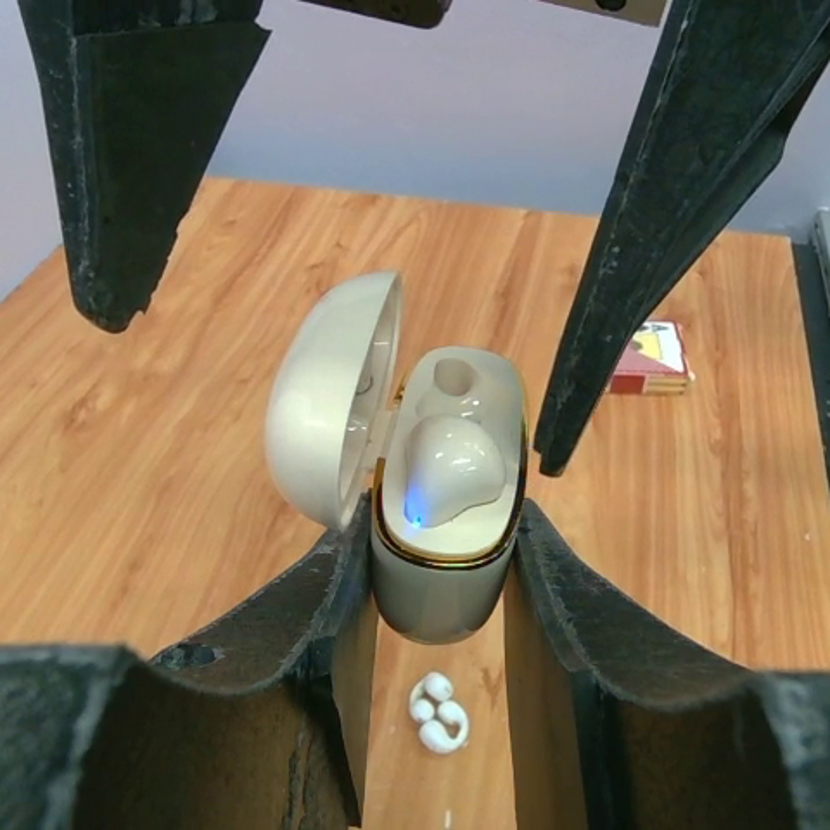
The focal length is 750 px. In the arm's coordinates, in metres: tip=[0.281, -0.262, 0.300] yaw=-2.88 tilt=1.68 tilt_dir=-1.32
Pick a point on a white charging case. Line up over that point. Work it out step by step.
White charging case: pixel (446, 580)
Going straight down, the gripper lands at: (445, 509)
Gap right in the image ≈ 0.002 m
Gap up in the image ≈ -0.034 m
Image right, in the arm's axes = (cos(yaw), sin(yaw)) = (cos(-2.88), sin(-2.88)) = (-0.966, -0.259)
Image up, in the arm's axes = (-sin(yaw), cos(yaw)) = (0.259, -0.966)
Move = gap right × image right + gap up × image up = 0.002 × (-0.966, -0.259) + (-0.034) × (0.259, -0.966) = (-0.011, 0.032) m
Target = tip + move = (0.281, -0.262) + (-0.011, 0.032) = (0.270, -0.230) m
Distance to move = √((-0.011)² + 0.032²) = 0.034 m
Lined up before moving (within 0.02 m)? 0.034 ≥ 0.02, so no
